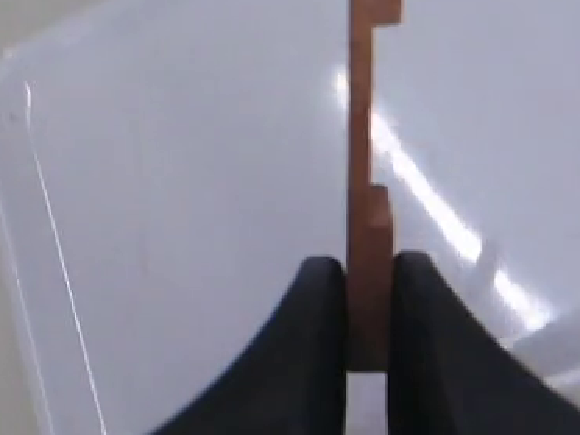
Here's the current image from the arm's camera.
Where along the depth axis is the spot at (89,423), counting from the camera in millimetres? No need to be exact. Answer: Around 280 mm.
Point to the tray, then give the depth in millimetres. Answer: (153,195), 292 mm
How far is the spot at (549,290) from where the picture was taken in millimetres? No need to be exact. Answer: Around 247 mm.
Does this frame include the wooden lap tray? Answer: No.
